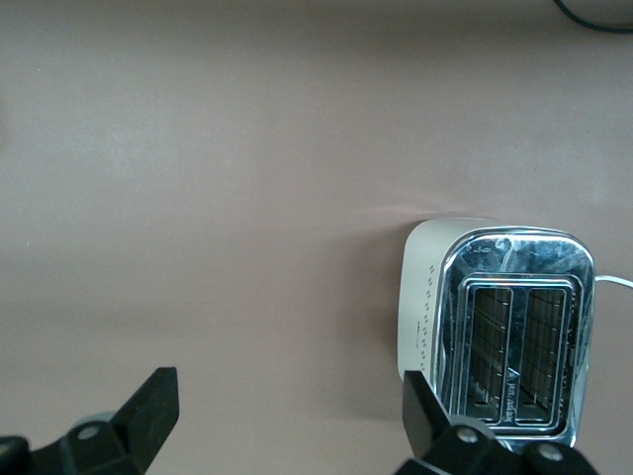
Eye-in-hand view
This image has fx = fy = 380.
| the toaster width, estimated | 20 cm. |
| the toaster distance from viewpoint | 39 cm. |
